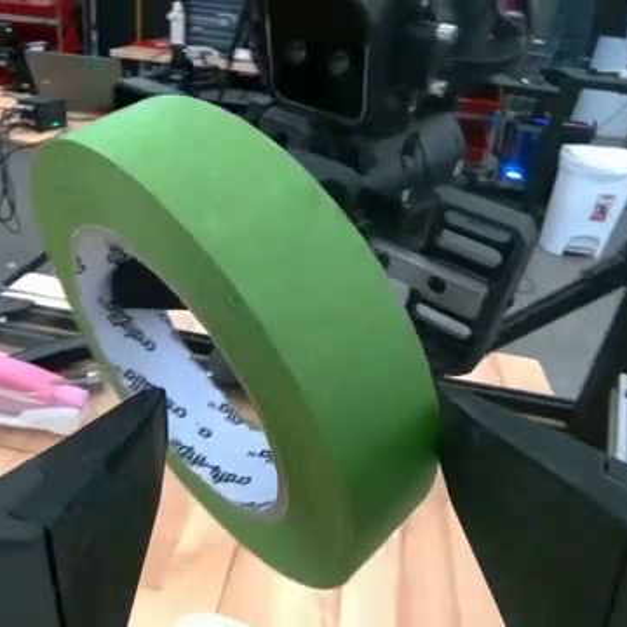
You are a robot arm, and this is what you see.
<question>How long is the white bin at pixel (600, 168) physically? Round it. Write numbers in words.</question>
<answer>Sixty-seven centimetres.</answer>
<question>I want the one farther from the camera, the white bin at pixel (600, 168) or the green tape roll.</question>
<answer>The white bin.</answer>
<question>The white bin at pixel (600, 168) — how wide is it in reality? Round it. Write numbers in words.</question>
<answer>Forty-two centimetres.</answer>
